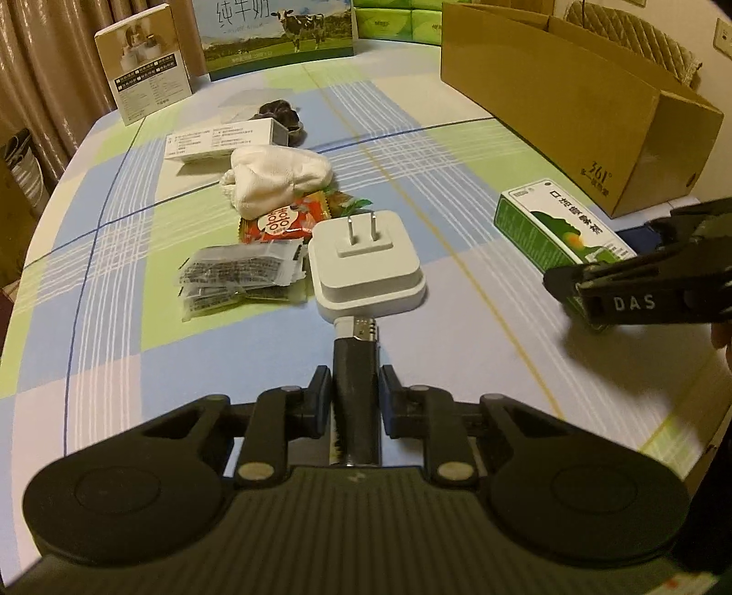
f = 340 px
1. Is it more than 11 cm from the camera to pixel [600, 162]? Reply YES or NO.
YES
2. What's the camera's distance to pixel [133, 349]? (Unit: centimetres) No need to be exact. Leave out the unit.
19
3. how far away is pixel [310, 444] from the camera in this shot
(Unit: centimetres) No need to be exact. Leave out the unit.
15
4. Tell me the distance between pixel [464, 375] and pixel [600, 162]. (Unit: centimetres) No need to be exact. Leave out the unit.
23
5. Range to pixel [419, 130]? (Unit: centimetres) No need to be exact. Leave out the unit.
33
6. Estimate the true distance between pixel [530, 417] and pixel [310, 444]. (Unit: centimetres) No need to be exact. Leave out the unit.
10
